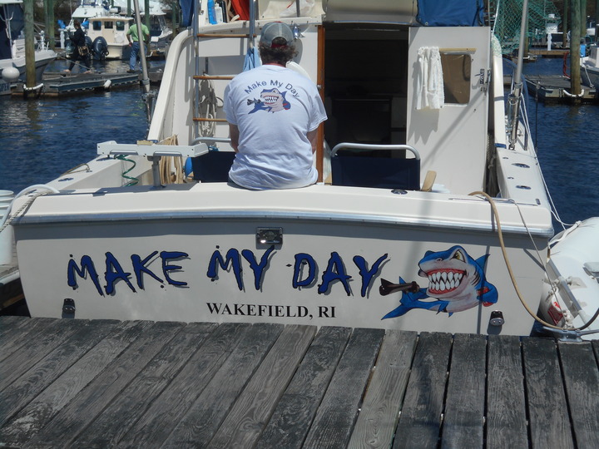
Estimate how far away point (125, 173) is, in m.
7.095
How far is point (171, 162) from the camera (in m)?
8.235
